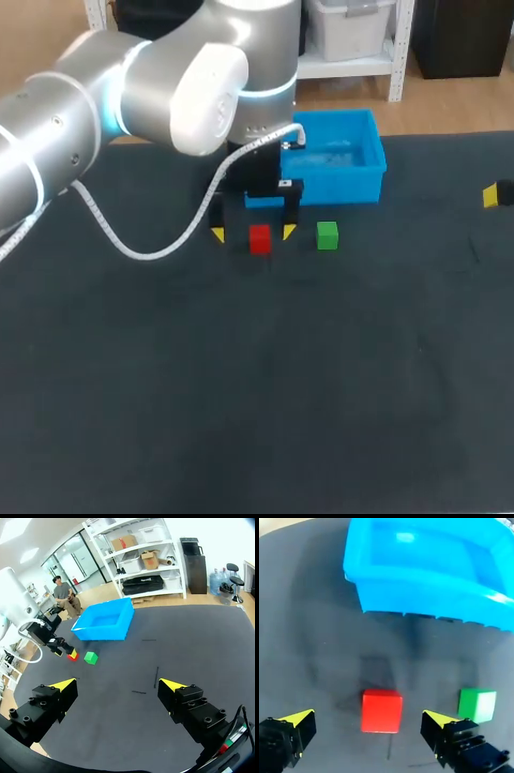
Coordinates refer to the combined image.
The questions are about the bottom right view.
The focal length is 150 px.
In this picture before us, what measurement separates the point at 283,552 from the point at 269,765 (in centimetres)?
24.2

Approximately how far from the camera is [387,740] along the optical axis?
12.1 cm

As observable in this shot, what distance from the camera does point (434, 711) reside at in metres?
0.130

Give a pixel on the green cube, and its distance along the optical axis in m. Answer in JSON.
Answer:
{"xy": [477, 703], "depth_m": 0.107}

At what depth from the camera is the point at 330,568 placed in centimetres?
14.3

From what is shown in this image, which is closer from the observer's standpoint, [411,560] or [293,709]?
[293,709]

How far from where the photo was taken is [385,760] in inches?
4.63

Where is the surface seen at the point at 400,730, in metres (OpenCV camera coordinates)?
(0.016, 0.080, 0.124)

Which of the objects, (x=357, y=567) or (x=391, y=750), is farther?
(x=391, y=750)

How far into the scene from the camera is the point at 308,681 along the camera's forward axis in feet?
0.403

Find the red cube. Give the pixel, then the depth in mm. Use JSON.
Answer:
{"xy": [381, 711], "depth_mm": 99}

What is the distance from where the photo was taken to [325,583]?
0.458 feet

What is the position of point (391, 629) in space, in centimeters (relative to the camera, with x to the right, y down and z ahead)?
(0.4, -1.5, 13.7)

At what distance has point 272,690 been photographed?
11.5cm

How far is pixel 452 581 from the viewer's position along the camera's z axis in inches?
2.82

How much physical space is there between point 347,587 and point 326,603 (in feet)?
0.091

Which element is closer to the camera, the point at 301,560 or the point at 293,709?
the point at 293,709

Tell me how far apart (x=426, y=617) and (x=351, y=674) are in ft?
0.294

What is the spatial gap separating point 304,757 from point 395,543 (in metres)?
0.269
